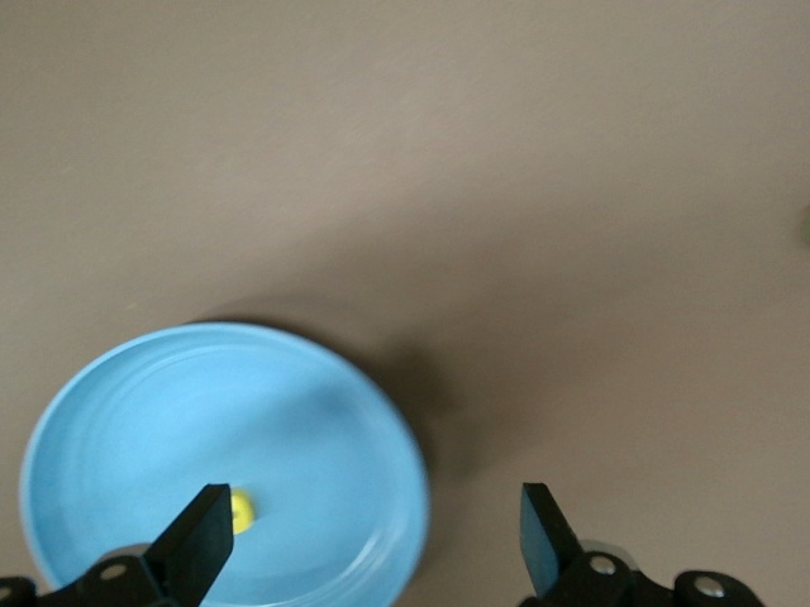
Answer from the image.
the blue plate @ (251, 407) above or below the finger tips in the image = above
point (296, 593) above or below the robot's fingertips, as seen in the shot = below
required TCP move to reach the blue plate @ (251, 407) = left by 7.1 centimeters, up by 0.3 centimeters and forward by 9.0 centimeters
